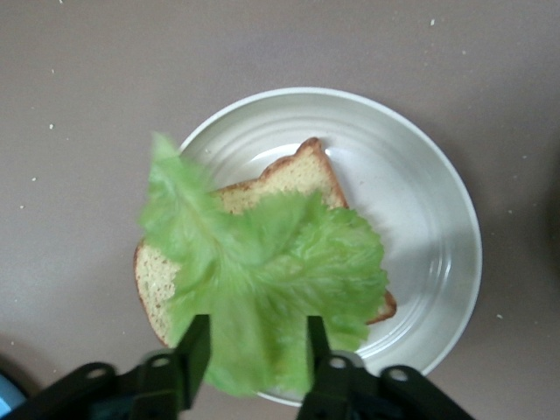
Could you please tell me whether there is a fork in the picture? No, there isn't.
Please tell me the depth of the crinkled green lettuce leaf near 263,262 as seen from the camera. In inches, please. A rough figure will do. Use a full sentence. Measured from the camera, the crinkled green lettuce leaf near 263,262 is 8 inches away.
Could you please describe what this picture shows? A leaf of green lettuce lies over a slice of bread on a pale round plate, with crumbs scattered on the surface around it and black gripper fingers at the bottom edge.
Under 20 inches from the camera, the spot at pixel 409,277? Yes
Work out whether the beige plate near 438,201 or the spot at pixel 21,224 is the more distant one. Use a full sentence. In terms of distance to the camera, between the beige plate near 438,201 and the spot at pixel 21,224 the larger belongs to the spot at pixel 21,224.
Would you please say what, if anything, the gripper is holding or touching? The gripper's fingers are open beside the lettuce, and it isn't clear whether they are touching it.
